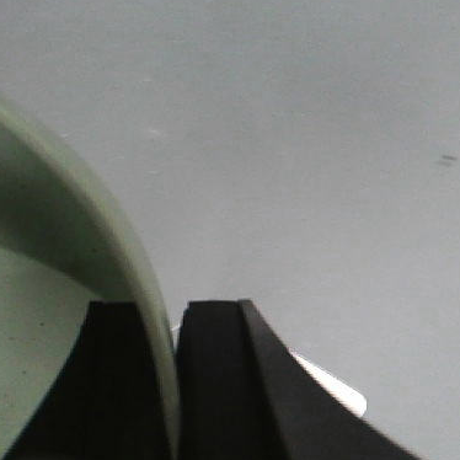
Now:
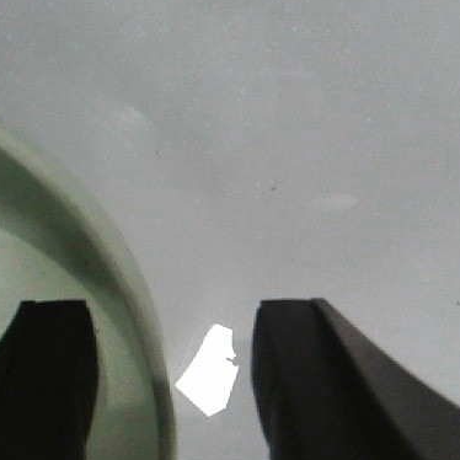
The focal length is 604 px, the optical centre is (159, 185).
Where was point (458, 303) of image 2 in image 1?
[125, 205]
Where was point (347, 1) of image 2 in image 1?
[17, 35]
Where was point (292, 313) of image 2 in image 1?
on the gripper
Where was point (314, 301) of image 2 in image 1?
on the gripper
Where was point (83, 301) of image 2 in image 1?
on the gripper
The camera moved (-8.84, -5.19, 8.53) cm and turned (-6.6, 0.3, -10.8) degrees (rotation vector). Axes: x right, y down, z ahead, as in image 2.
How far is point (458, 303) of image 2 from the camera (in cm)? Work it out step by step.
Match in image 1: (125, 205)
Lens distortion: small
With the camera's turn undone = (125, 205) rotated by (6.6, -0.3, 10.8) degrees = (125, 129)
Parallax in x = 125 - 458 = -333 px
Pixels from centre = 125 - 159 = -34 px
Depth = (focal length * move right - pixels from centre * move ahead) / parallax = (604 * (-8.84) - (-34) * 8.53) / (-333) = (-5339.36 - (-290.02)) / (-333) = -5049.34 / (-333) = 15.2 cm
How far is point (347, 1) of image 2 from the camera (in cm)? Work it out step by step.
Match in image 1: (17, 35)
Lens distortion: small
With the camera's turn undone = (17, 35) rotated by (6.6, -0.3, 10.8) degrees = (47, -67)
Parallax in x = 47 - 347 = -300 px
Pixels from centre = 47 - 159 = -112 px
Depth = (focal length * move right - pixels from centre * move ahead) / parallax = (604 * (-8.84) - (-112) * 8.53) / (-300) = (-5339.36 - (-955.36)) / (-300) = -4384 / (-300) = 14.6 cm
